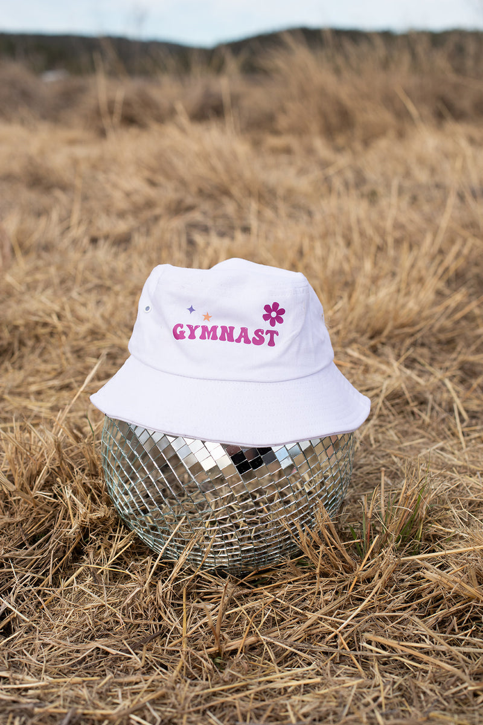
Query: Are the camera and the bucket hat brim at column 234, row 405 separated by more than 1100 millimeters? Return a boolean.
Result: False
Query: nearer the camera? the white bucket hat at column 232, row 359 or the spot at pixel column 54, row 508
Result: The white bucket hat at column 232, row 359
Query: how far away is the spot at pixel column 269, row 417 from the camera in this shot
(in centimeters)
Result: 76.5 centimeters
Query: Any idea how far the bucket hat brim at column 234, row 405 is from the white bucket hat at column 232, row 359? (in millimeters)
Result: 48 millimeters
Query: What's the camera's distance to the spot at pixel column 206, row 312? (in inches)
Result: 31.4 inches
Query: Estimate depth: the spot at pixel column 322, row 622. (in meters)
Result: 0.810 meters
